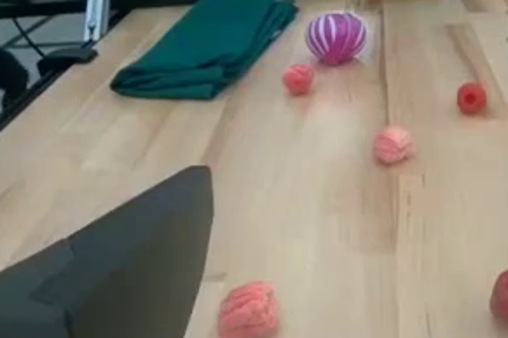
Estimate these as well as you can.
Q: What does the purple-striped ball at pixel <337, 30> measure across? Give it in mm. No need to be exact. Tell me briefly.
A: That'd be about 55mm.
Q: Work out whether the red berry at pixel <473, 93> or the purple-striped ball at pixel <337, 30> is the more distant one. Tell me briefly.
A: I think the purple-striped ball.
Q: Tell me how far it is between the purple-striped ball at pixel <337, 30> and the red berry at pixel <473, 93>. Give it in mm. No need to be exact. Tell me briefly.
A: 147mm
